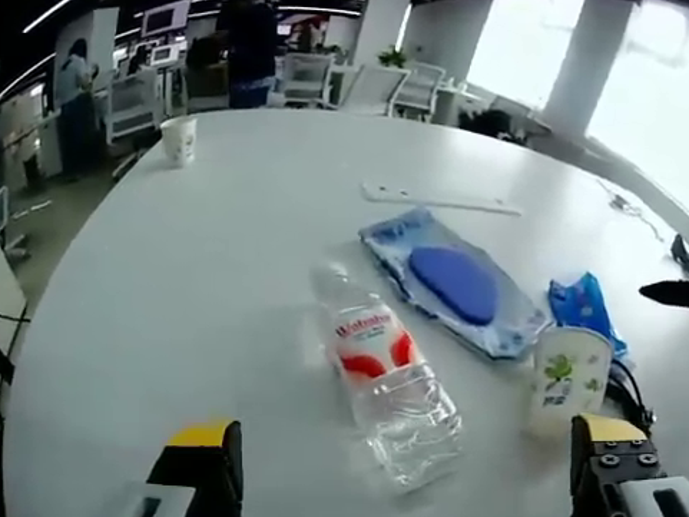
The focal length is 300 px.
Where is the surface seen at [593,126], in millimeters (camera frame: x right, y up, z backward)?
(2127, 1297, -1844)

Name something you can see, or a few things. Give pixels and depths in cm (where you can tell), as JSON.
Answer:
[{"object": "small white carton", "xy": [567, 380], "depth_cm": 15.8}, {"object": "clear water bottle", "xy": [386, 375]}, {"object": "round white table", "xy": [196, 314], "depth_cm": 24.4}, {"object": "blue disc", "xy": [454, 282], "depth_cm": 29.3}, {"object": "flat white strip", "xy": [441, 199], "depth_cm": 46.9}, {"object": "paper cup", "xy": [176, 139], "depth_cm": 44.6}]

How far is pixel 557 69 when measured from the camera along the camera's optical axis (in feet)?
6.995

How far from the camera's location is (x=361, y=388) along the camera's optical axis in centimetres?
16.2

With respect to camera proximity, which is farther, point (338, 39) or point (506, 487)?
point (338, 39)

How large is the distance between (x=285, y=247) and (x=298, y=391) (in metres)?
0.167

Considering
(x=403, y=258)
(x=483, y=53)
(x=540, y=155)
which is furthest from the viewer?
(x=483, y=53)

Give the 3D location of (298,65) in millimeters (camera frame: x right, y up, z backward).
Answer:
(-514, 1858, -2472)

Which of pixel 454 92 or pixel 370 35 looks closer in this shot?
pixel 454 92

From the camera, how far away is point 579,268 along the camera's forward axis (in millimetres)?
382

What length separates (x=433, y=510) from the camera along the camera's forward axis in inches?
5.37

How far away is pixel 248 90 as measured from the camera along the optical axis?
5.733 feet

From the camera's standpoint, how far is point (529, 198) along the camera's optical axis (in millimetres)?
565

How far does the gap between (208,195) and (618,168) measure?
2678 millimetres

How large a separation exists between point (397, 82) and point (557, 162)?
129.9 cm

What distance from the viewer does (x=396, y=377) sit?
0.161 metres

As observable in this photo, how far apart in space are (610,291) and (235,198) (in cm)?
59.3

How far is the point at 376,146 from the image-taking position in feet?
2.072
